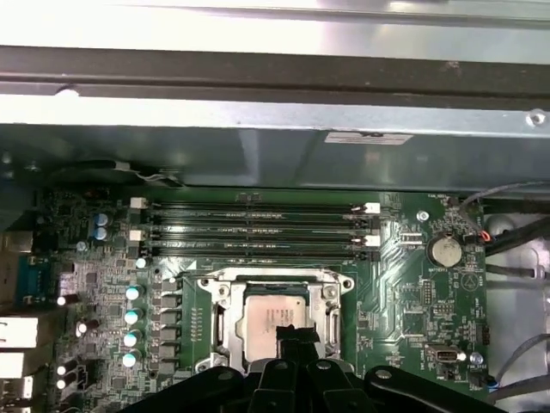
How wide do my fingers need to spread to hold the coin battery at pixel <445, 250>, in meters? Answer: 0.023 m
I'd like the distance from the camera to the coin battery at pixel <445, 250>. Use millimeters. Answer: 224 mm
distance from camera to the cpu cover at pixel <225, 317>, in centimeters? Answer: 21.6 cm
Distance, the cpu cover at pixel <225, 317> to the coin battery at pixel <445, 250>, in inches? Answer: 5.9 in
